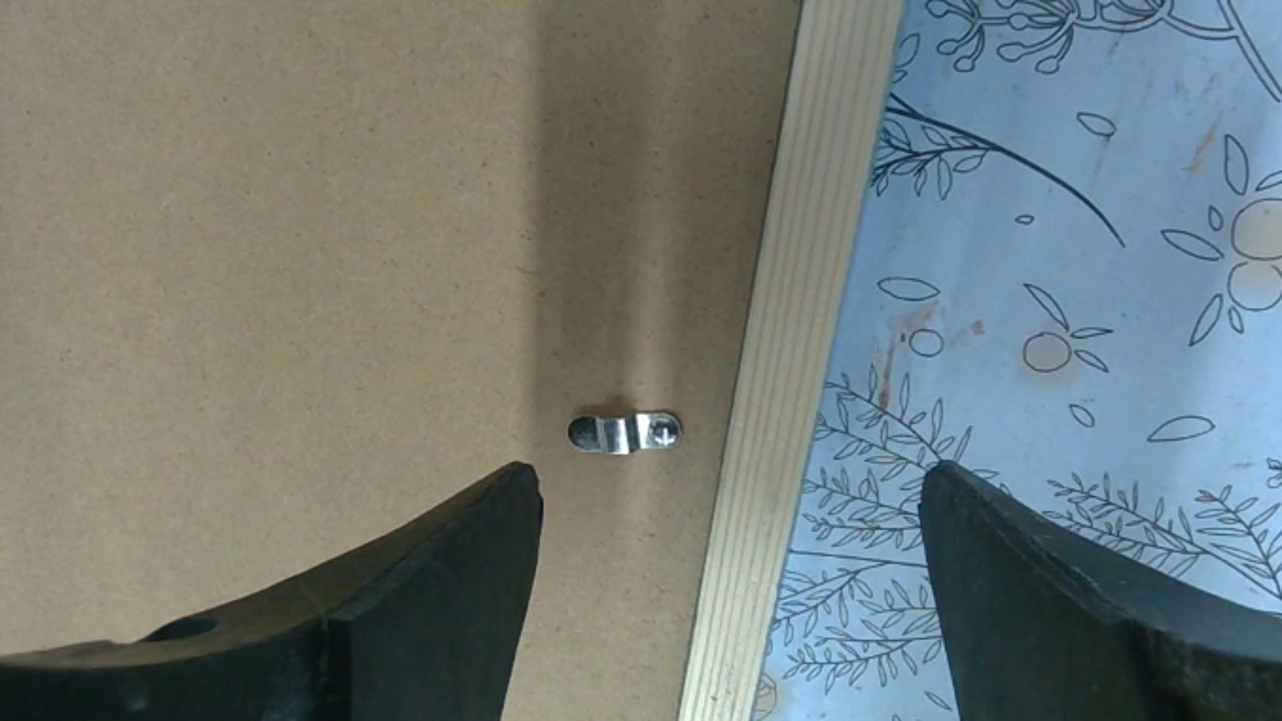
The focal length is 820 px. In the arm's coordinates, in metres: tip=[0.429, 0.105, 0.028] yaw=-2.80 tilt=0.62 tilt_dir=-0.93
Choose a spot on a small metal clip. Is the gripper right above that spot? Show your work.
Small metal clip: pixel (650, 428)
Spot straight below the gripper: (738, 461)
Gap right in the picture: about -0.019 m
Gap up in the picture: about 0.004 m
Picture right, in the arm's axes = (cos(yaw), sin(yaw)) = (cos(-2.80), sin(-2.80)) = (-0.942, -0.335)
Picture up, in the arm's axes = (-sin(yaw), cos(yaw)) = (0.335, -0.942)
Move = gap right * picture right + gap up * picture up = -0.019 * (-0.942, -0.335) + 0.004 * (0.335, -0.942) = (0.019, 0.003) m
Target = tip + move = (0.429, 0.105) + (0.019, 0.003) = (0.448, 0.108) m
Distance to move = sqrt(0.019^2 + 0.003^2) = 0.019 m
Lined up (within 0.02 m)? 0.019 < 0.02, so yes
